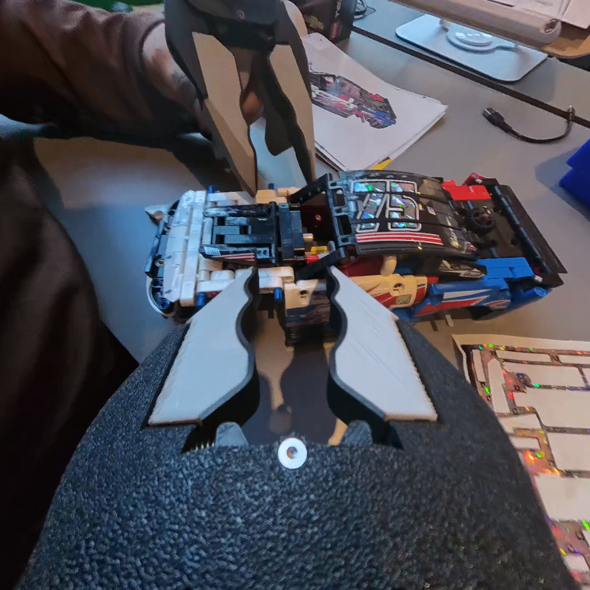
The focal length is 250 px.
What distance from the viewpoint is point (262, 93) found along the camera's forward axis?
0.691 ft

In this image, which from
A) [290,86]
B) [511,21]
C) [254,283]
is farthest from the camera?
[511,21]

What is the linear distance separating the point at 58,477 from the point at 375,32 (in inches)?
28.32

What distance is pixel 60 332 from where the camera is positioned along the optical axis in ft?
0.538

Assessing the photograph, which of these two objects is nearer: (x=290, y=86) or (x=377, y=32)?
(x=290, y=86)

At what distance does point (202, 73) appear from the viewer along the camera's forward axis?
0.157 m

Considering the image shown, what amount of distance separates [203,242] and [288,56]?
0.505 ft

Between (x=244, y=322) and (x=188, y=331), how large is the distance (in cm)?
2.0

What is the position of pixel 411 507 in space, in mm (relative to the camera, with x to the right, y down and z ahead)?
(21, 38, 44)

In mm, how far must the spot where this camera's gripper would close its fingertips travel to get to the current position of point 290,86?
145

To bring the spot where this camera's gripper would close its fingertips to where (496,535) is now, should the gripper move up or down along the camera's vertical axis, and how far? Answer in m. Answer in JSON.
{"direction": "down", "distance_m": 0.054}

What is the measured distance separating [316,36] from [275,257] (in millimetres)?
440

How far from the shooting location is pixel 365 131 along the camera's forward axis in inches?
12.20

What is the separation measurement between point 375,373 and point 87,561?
69 millimetres

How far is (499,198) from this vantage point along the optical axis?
0.203 meters

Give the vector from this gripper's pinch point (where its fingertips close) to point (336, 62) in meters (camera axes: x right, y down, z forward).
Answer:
(0.061, -0.329, 0.212)

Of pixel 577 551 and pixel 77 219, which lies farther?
pixel 77 219

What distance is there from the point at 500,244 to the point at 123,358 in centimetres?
29.7

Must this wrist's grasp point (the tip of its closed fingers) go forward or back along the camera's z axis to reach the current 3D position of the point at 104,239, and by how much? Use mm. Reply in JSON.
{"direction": "forward", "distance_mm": 74}

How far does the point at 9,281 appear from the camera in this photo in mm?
154

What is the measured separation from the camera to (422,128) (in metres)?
0.317

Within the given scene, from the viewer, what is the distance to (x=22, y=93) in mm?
242

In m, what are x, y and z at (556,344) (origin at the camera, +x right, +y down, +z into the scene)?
(0.212, 0.040, 0.200)

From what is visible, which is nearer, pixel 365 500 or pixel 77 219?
pixel 365 500

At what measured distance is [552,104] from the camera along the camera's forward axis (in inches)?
14.17

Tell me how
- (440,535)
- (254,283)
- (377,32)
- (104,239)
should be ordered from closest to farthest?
1. (440,535)
2. (254,283)
3. (104,239)
4. (377,32)

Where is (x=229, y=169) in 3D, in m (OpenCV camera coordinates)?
(-0.073, -0.139, 0.274)
